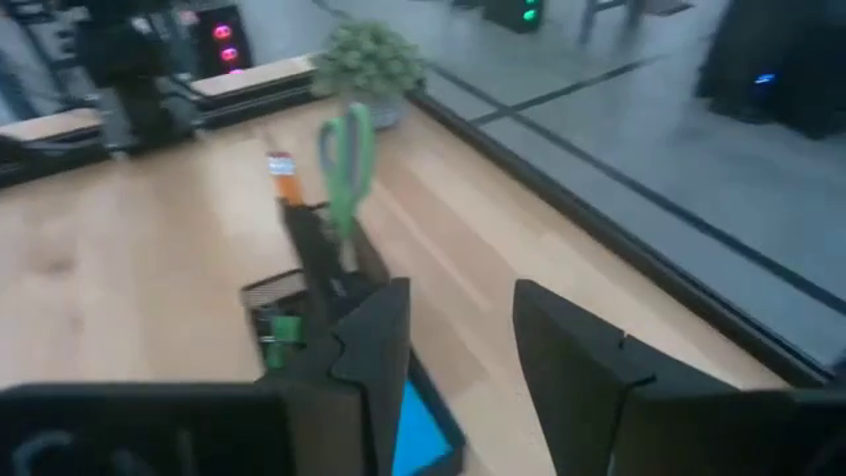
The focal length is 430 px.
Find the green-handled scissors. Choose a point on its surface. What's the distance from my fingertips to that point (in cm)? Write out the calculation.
Where the fingertips would meet: at (462, 310), depth ≈ 10.9 cm
Green-handled scissors: at (348, 167), depth ≈ 33.8 cm
Forward = object depth - fingertip depth = 33.8 - 10.9 = 22.9 cm
Right of the fingertips ≈ -6.8 cm
Down from the fingertips ≈ -7.4 cm
Distance = √(forward² + right² + down²) = √(22.9² + (-6.8)² + (-7.4)²) = 25.0 cm
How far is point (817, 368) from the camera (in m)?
0.34
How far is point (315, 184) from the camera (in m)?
0.56
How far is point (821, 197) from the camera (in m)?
1.92
